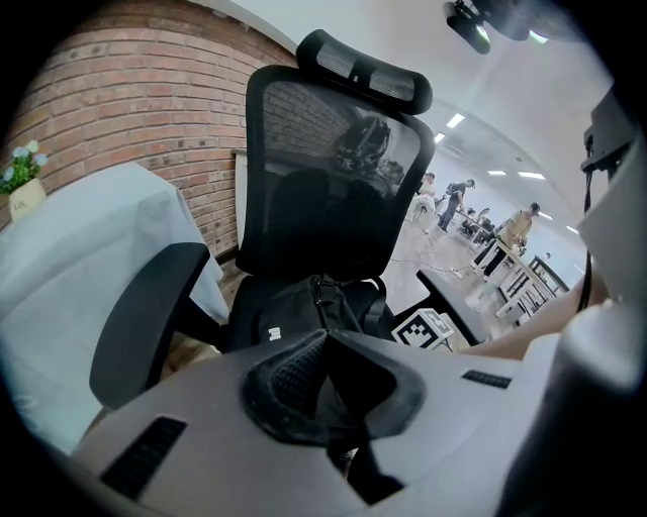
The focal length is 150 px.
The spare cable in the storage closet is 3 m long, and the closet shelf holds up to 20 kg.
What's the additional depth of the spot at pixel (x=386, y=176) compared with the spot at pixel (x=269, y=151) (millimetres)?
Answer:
78mm
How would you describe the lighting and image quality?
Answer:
Brightly lit, slightly soft, with fisheye distortion and dark corners.
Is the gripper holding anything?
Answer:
No, the gripper doesn't appear to be holding anything.
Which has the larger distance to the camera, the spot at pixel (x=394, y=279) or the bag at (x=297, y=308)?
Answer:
The spot at pixel (x=394, y=279)
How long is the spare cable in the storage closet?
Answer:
The spare cable is 3 m long.
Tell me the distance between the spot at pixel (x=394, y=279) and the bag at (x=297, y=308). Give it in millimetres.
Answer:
1284mm
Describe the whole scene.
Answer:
A black mesh office chair with a headrest stands in front of the gripper, with a black bag on its seat. To the left are a brick wall and a table with a pale cloth and a potted plant with blue flowers. On the right, a bright room stretches back with people and tables under ceiling lights.
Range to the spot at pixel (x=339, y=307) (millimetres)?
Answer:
362mm
